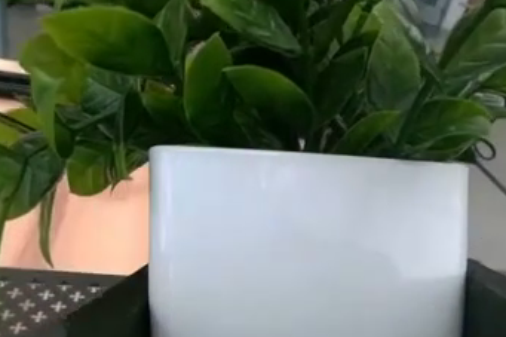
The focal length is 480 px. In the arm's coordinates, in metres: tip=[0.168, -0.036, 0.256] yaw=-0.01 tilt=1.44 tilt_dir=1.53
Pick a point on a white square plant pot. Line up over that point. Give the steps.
White square plant pot: pixel (309, 294)
Spot straight below the gripper: (316, 286)
Error right in the image ≈ -0.008 m
Error up in the image ≈ -0.026 m
Image right, in the arm's axes = (cos(yaw), sin(yaw)) = (cos(-0.01), sin(-0.01)) = (1.000, -0.010)
Image up, in the arm's axes = (-sin(yaw), cos(yaw)) = (0.010, 1.000)
Move = error right * image right + error up * image up = -0.008 * (1.000, -0.010) + (-0.026) * (0.010, 1.000) = (-0.008, -0.026) m
New position = tip + move = (0.168, -0.036) + (-0.008, -0.026) = (0.160, -0.062) m
Length of the move = sqrt((-0.008)^2 + (-0.026)^2) = 0.027 m
Already lined up (within 0.02 m)? 0.027 >= 0.02, so no
